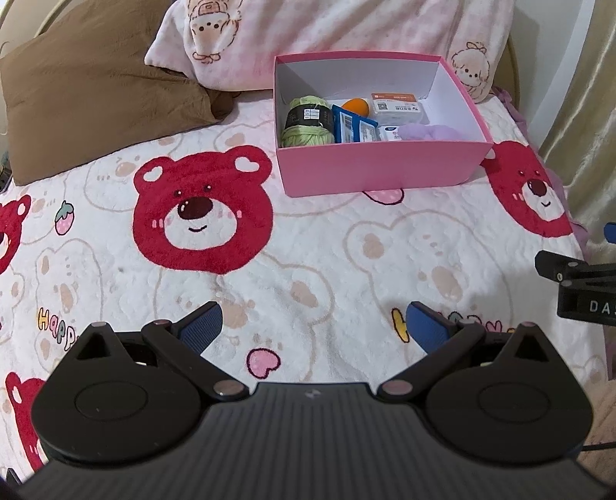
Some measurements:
1. From this vantage point, how far off is the bedspread located at <316, 246>, in cm? A rough figure will do. Leave out the unit.
36
2. Tell me how far into the scene the brown pillow located at <96, 89> sits, measured from the camera. [cm] A rough figure will do. Leave out the unit.
36
3. I want to know how far the bedspread located at <316, 246> is from the brown pillow located at <96, 89>. [cm] A rough figure will do. Leave out the unit.
49
4. Which is at a greater distance from the camera, pixel <233, 356> or pixel <199, 49>?
pixel <199, 49>
